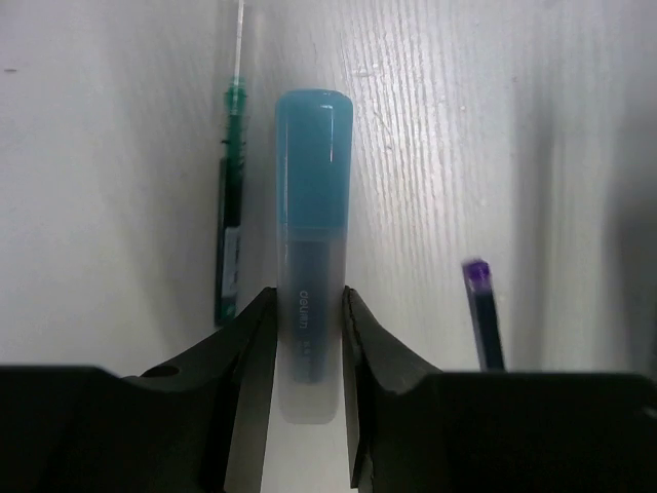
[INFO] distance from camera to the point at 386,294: 18.1 cm
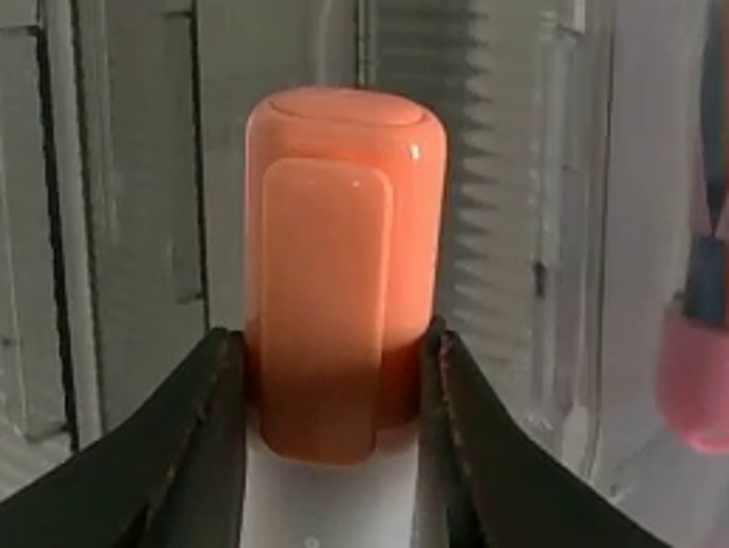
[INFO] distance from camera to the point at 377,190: 12.7 cm
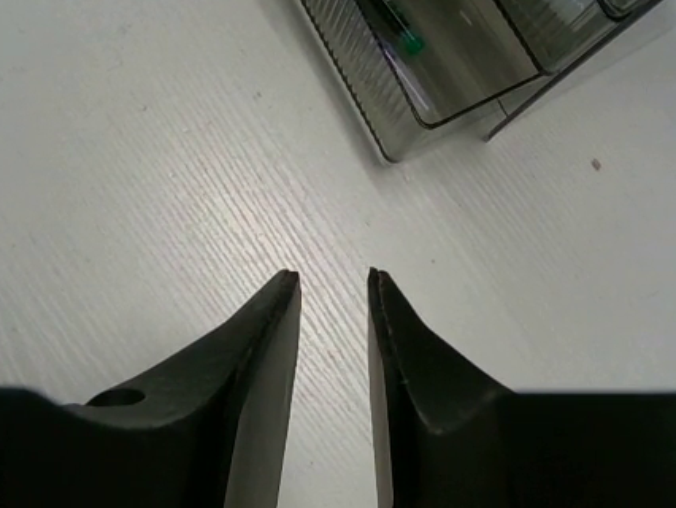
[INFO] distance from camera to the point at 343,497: 27.4 cm
